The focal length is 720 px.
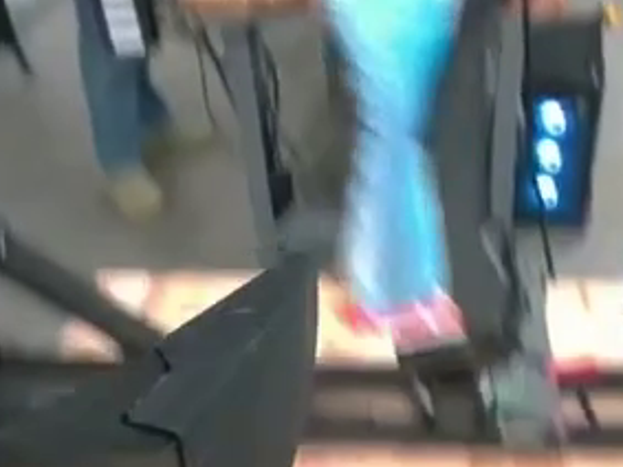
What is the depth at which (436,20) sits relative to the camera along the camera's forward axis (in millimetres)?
157

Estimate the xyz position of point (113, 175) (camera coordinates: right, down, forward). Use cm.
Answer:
(-57.0, -17.8, 221.4)

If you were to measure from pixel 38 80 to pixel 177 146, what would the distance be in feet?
3.058

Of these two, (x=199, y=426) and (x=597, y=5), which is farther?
(x=597, y=5)

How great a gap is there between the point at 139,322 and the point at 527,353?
0.995 feet

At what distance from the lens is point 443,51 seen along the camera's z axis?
161mm

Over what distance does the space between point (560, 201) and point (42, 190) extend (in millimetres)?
1623

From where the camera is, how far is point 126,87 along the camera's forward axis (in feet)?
6.739

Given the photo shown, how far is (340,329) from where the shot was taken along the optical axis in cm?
66.6

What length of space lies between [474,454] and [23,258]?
13.87 inches

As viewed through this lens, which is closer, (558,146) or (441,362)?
(441,362)

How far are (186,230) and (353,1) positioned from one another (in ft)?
6.780

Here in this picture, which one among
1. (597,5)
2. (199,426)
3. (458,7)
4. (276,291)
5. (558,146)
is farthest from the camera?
(597,5)

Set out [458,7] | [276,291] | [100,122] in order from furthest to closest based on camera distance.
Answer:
[100,122], [458,7], [276,291]

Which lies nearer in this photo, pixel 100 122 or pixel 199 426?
pixel 199 426

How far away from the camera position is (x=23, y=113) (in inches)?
114.40

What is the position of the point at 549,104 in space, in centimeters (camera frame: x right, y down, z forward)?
(61.6, -33.3, 177.7)

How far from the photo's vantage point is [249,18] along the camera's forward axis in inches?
57.48

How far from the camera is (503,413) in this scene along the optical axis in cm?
54.3

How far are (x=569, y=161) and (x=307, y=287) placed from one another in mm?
1902

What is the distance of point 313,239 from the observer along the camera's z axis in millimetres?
1740

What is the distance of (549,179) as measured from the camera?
1.909 metres

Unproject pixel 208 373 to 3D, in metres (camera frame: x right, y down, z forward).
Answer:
(-0.009, 0.013, 0.072)
